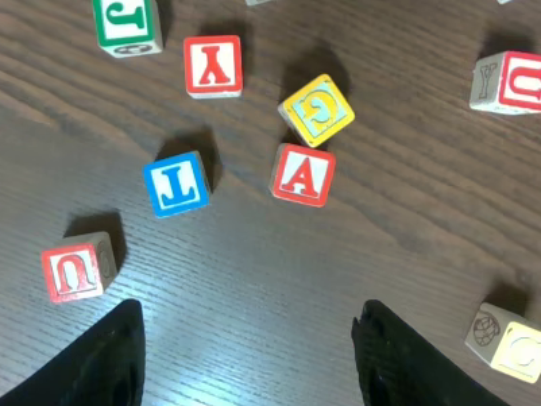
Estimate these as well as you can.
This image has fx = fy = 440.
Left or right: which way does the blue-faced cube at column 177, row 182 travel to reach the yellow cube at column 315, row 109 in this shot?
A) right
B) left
A
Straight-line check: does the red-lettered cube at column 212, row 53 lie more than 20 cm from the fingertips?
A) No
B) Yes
A
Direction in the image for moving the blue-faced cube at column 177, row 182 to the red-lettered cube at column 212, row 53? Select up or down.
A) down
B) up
B
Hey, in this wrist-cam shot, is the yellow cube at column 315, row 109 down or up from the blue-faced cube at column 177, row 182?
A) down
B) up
B
